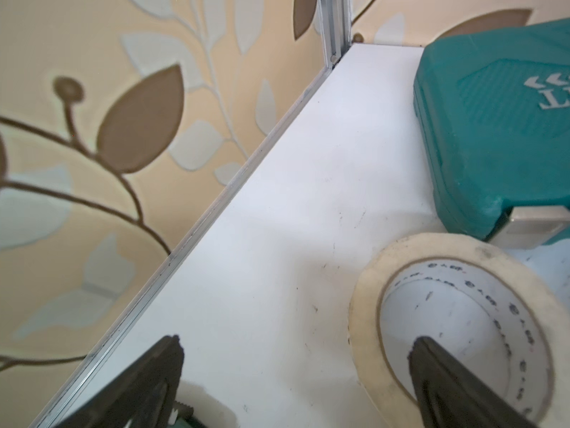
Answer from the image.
Which one is farther, camera-wise: the surface at (132,210) or the surface at (382,213)? Probably the surface at (132,210).
Find the distance between the surface at (177,207) and the camera. Roughly 28.9 cm from the viewpoint.
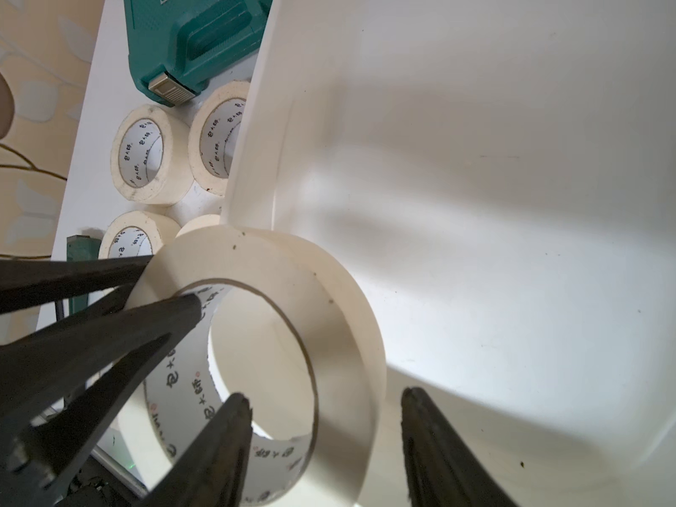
Which one is farther, camera-wise: the surface at (332,155) or the surface at (287,470)? Probably the surface at (332,155).
Find the distance between the surface at (67,241) and the camera. Roughly 38.0 cm from the viewpoint.
